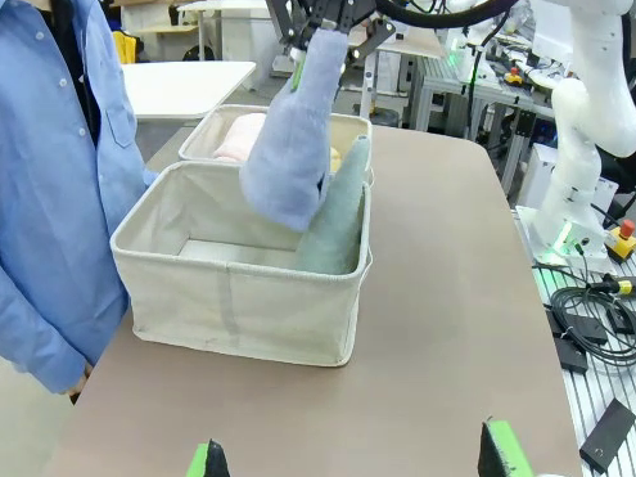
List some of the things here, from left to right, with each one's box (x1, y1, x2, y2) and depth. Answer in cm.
1. beige fabric storage bin: [112, 161, 371, 366], 47.1 cm
2. white table: [123, 62, 256, 121], 131.1 cm
3. beige fabric storage bin: [179, 104, 373, 183], 75.9 cm
4. pink cloth: [213, 113, 266, 163], 72.3 cm

